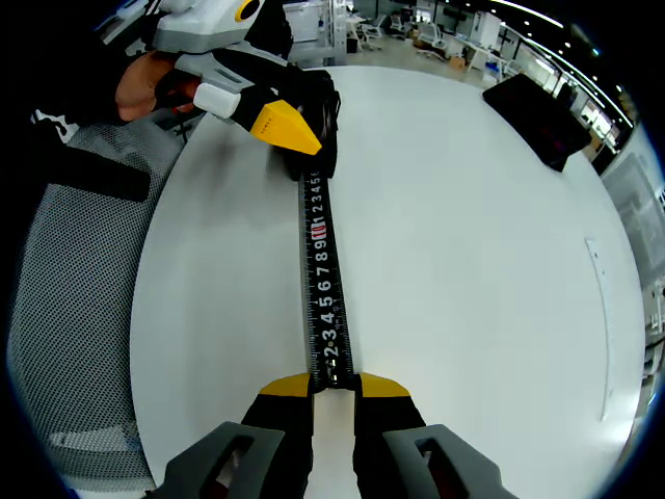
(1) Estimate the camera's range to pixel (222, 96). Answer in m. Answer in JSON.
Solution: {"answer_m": 0.104}
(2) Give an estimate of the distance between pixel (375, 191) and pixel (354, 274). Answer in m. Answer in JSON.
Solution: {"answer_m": 0.079}
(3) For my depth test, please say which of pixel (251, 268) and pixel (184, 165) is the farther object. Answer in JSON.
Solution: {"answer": "pixel (184, 165)"}
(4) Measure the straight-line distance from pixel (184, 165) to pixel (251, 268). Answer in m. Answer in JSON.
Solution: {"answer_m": 0.198}
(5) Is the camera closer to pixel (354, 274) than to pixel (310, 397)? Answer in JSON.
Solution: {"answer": false}
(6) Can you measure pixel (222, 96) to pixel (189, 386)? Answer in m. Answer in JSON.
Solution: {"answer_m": 0.213}
